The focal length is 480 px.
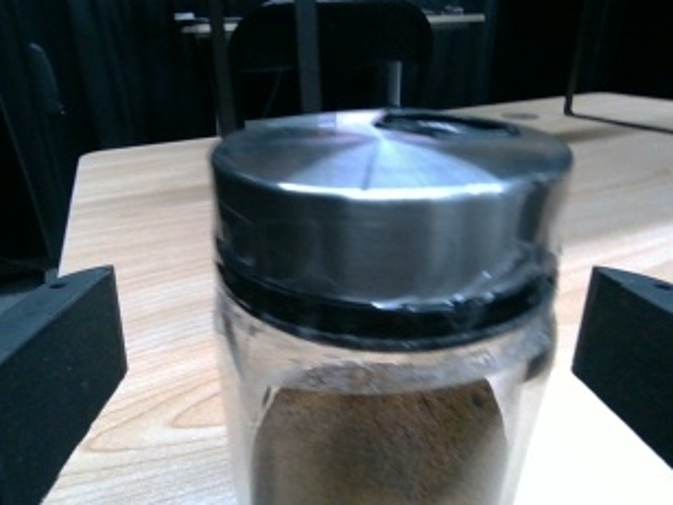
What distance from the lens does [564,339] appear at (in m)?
0.240

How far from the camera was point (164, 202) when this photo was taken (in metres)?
0.412

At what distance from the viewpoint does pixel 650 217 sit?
0.384m

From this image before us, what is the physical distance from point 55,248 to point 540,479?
1427mm

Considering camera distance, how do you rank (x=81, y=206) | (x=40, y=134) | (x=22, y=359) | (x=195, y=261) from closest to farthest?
(x=22, y=359), (x=195, y=261), (x=81, y=206), (x=40, y=134)

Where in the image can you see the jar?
(390, 210)

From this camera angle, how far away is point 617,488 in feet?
0.540

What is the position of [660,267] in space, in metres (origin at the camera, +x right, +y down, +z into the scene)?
(0.202, 0.010, 0.312)

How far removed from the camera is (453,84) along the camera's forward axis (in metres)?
2.301

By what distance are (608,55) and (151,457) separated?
5.862ft

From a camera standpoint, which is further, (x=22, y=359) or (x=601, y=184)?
(x=601, y=184)

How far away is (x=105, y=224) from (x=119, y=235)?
1.16 inches

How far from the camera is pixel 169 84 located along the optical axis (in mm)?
1924

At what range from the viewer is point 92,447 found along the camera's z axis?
0.574 ft

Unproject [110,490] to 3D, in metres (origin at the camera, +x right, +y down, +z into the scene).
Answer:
(-0.079, 0.083, 0.158)

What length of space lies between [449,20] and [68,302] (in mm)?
1896

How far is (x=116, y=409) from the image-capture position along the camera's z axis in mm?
193

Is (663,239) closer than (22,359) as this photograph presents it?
No
